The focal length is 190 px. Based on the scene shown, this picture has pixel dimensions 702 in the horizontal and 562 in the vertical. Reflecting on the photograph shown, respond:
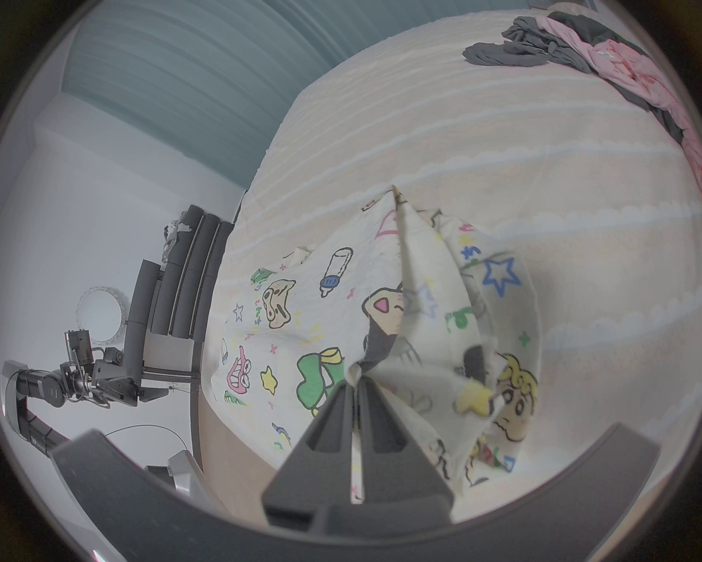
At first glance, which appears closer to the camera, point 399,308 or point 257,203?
point 399,308

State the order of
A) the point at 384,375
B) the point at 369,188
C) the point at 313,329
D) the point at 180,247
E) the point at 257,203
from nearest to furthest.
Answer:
the point at 384,375 → the point at 313,329 → the point at 369,188 → the point at 257,203 → the point at 180,247

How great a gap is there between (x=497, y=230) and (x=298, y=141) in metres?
0.50

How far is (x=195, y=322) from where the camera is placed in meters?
1.30

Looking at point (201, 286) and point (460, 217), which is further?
point (201, 286)

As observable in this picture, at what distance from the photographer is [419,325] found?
0.09 meters

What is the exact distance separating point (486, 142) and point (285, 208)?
0.981 ft

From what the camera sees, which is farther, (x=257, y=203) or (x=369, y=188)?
(x=257, y=203)

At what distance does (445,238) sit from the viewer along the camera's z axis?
0.12m

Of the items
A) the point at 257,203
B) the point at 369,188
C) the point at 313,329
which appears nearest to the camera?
the point at 313,329

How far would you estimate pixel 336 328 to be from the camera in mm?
107

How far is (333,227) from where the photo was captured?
8.47 inches

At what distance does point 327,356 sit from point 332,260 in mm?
65

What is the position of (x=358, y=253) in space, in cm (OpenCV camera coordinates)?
(0.5, -1.7, 11.6)

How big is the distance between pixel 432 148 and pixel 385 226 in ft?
0.47

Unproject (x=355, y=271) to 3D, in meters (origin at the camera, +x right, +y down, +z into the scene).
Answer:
(0.003, -0.006, 0.113)

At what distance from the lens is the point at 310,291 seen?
13.4cm

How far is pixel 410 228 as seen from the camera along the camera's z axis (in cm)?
10.0

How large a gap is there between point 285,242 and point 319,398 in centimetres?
22.9

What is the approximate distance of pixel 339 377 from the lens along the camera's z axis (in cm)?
9.0

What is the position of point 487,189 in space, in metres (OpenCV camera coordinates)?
(0.111, -0.075, 0.123)

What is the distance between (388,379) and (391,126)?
294 mm

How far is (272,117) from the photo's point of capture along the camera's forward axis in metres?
1.16
